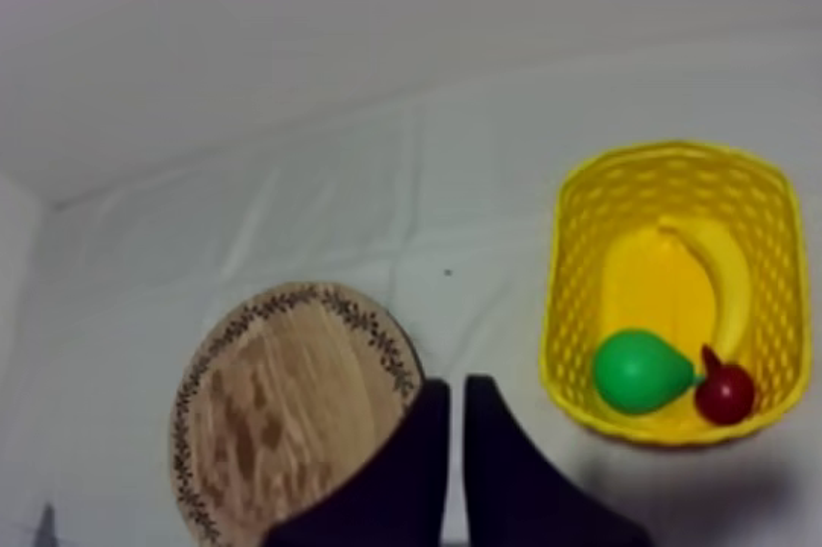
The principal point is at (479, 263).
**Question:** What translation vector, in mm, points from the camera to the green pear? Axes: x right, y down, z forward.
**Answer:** (112, 77, 400)

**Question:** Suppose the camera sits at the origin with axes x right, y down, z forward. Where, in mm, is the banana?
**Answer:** (192, 18, 448)

